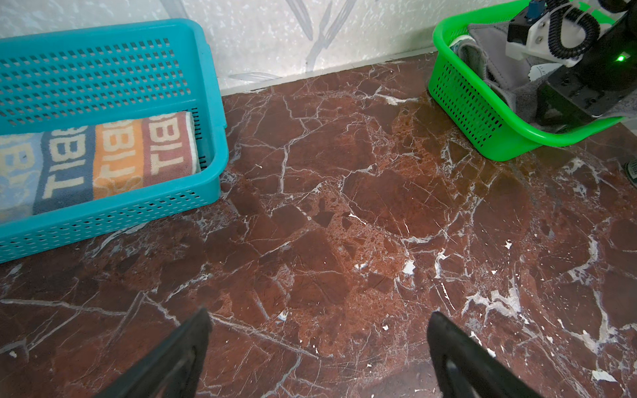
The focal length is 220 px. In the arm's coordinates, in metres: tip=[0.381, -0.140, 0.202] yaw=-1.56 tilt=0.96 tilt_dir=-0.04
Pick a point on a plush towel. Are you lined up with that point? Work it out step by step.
Plush towel: at (60, 167)
Going straight down, the gripper lands at: (303, 327)
Error right in the image ≈ -0.330 m
Error up in the image ≈ 0.181 m
Image right, in the arm's axes = (cos(yaw), sin(yaw)) = (cos(-1.56), sin(-1.56)) = (0.011, -1.000)
Image up, in the arm's axes = (-sin(yaw), cos(yaw)) = (1.000, 0.011)
Move = error right · image right + error up · image up = -0.330 · (0.011, -1.000) + 0.181 · (1.000, 0.011) = (0.177, 0.332) m
Goal = tip + move = (0.381, -0.140) + (0.177, 0.332) = (0.558, 0.192) m
Distance to move = √(0.177² + 0.332²) = 0.376 m
Lined up (within 0.02 m)? 0.376 ≥ 0.02, so no
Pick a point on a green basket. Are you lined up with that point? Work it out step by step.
Green basket: at (498, 133)
Going straight down, the gripper lands at: (303, 327)
Error right in the image ≈ 0.288 m
Error up in the image ≈ 0.236 m
Image right, in the arm's axes = (cos(yaw), sin(yaw)) = (cos(-1.56), sin(-1.56)) = (0.011, -1.000)
Image up, in the arm's axes = (-sin(yaw), cos(yaw)) = (1.000, 0.011)
Move = error right · image right + error up · image up = 0.288 · (0.011, -1.000) + 0.236 · (1.000, 0.011) = (0.239, -0.285) m
Goal = tip + move = (0.381, -0.140) + (0.239, -0.285) = (0.620, -0.425) m
Distance to move = √(0.239² + (-0.285)²) = 0.372 m
Lined up (within 0.02 m)? 0.372 ≥ 0.02, so no
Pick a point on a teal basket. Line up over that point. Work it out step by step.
Teal basket: at (136, 71)
Going straight down, the gripper lands at: (303, 327)
Error right in the image ≈ -0.259 m
Error up in the image ≈ 0.321 m
Image right, in the arm's axes = (cos(yaw), sin(yaw)) = (cos(-1.56), sin(-1.56)) = (0.011, -1.000)
Image up, in the arm's axes = (-sin(yaw), cos(yaw)) = (1.000, 0.011)
Move = error right · image right + error up · image up = -0.259 · (0.011, -1.000) + 0.321 · (1.000, 0.011) = (0.318, 0.263) m
Goal = tip + move = (0.381, -0.140) + (0.318, 0.263) = (0.699, 0.123) m
Distance to move = √(0.318² + 0.263²) = 0.413 m
Lined up to begin with (within 0.02 m)? 0.413 ≥ 0.02, so no
